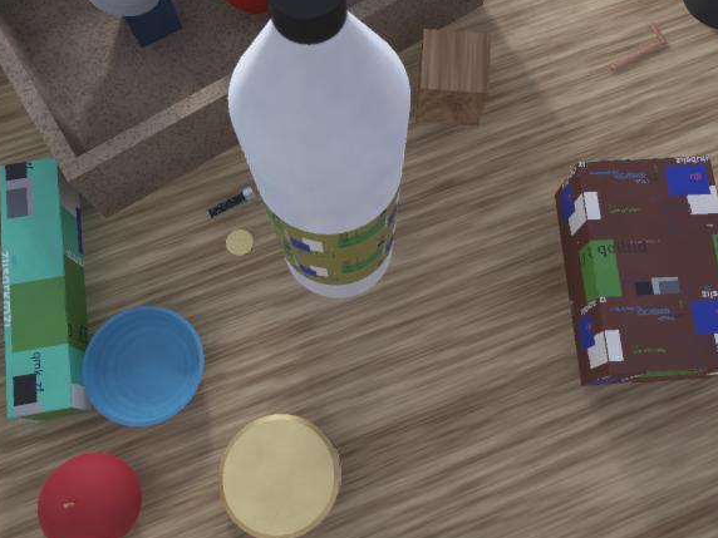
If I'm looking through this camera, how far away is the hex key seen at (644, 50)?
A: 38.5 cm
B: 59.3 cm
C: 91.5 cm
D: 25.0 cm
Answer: B
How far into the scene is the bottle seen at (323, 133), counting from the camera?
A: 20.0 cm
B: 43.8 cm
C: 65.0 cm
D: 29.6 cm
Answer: D
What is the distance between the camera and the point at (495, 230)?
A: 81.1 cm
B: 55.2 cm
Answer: B
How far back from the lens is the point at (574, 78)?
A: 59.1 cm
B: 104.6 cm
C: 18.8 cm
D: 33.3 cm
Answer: A
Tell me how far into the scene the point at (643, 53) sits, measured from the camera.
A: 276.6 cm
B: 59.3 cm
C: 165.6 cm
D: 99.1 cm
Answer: B
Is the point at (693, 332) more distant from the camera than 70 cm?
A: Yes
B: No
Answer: B
